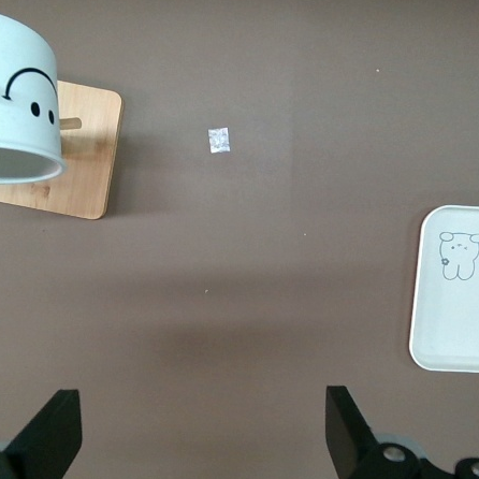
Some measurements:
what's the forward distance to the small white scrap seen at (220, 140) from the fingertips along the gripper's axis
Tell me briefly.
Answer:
Estimated 37.2 cm.
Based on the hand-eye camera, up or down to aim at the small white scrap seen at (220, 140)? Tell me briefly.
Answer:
Go up.
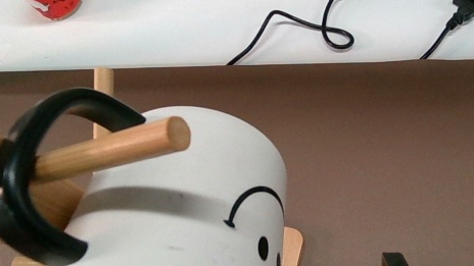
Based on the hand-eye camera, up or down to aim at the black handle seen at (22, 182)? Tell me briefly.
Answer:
Go up.
